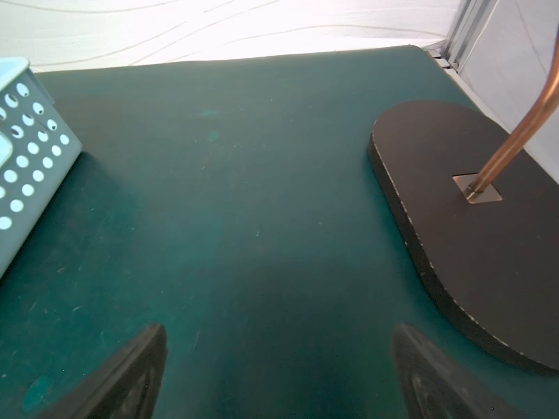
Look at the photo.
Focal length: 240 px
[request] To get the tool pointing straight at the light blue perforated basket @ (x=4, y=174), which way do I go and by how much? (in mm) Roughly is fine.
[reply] It needs 203 millimeters to the left and 28 millimeters up.
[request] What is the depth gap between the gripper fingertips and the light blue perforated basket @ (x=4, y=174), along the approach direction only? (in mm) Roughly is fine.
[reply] 100 millimeters from the fingertips.
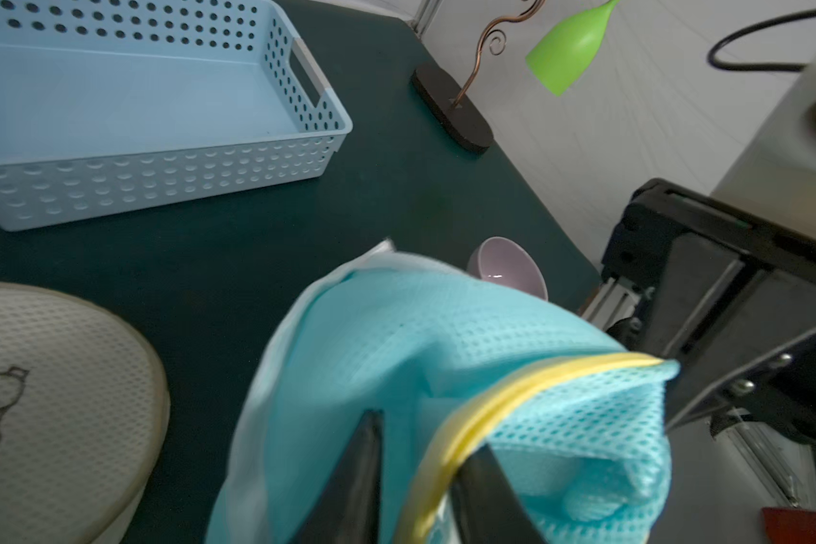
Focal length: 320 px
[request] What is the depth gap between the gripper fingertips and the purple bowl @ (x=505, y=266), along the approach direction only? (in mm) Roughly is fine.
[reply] 332 millimeters from the fingertips.
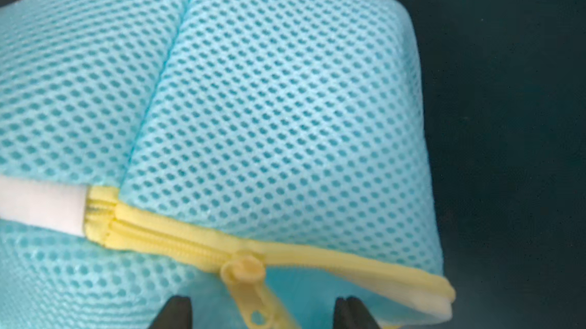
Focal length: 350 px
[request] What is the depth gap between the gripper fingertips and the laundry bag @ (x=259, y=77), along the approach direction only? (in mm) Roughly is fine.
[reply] 36 millimeters from the fingertips.
